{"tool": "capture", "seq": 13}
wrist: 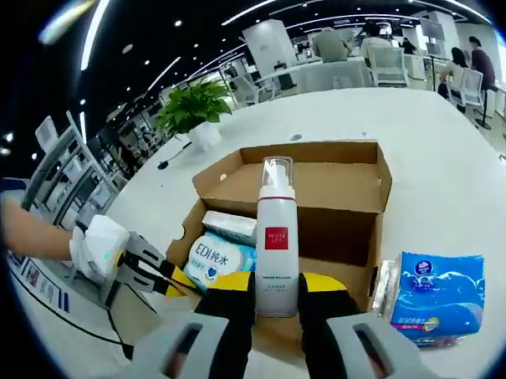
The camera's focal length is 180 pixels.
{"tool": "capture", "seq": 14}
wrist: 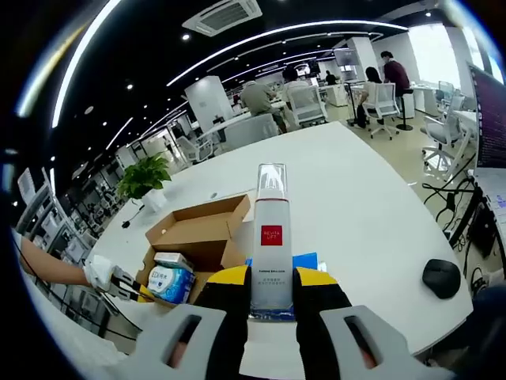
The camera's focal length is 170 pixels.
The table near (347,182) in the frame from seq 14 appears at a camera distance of 46.9 centimeters.
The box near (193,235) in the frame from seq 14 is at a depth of 38.6 centimeters.
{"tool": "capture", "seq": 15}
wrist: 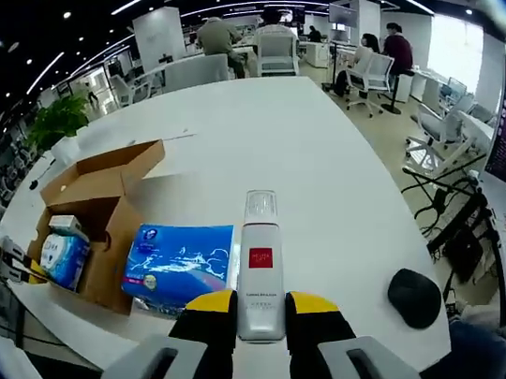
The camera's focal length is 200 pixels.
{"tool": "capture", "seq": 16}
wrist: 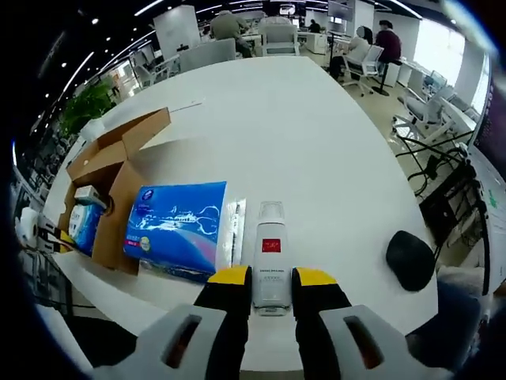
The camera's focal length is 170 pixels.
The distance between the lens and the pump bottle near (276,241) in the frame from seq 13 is 10.5 centimeters.
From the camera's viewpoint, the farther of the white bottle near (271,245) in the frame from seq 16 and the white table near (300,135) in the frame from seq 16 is the white table.
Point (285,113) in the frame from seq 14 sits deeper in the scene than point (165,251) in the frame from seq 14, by 249.1 centimeters.
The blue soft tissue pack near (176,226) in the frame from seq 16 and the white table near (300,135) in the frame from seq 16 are 26.4 centimeters apart.
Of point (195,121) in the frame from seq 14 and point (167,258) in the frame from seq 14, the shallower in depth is point (167,258) in the frame from seq 14.
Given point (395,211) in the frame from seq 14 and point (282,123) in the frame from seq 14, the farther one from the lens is point (282,123) in the frame from seq 14.
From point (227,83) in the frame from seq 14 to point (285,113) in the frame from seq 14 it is 385.0 centimeters.
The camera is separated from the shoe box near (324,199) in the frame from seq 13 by 20.3 centimeters.
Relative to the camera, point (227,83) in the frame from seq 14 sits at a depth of 512.8 centimeters.
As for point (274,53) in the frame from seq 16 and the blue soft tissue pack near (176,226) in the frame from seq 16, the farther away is point (274,53) in the frame from seq 16.
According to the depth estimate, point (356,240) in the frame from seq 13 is 19.3 centimeters from the camera.
